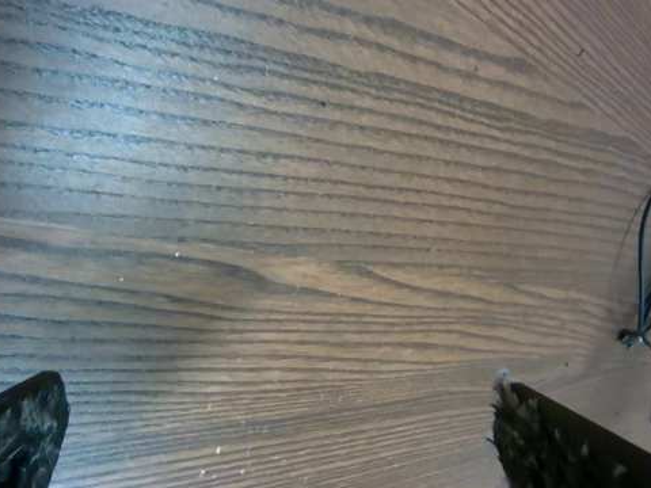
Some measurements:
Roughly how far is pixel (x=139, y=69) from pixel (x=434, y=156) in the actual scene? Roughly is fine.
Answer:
14 centimetres
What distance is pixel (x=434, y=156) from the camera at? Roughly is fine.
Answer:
21 centimetres
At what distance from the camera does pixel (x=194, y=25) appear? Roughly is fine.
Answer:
13 centimetres
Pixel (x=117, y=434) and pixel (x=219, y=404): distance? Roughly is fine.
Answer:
4 centimetres
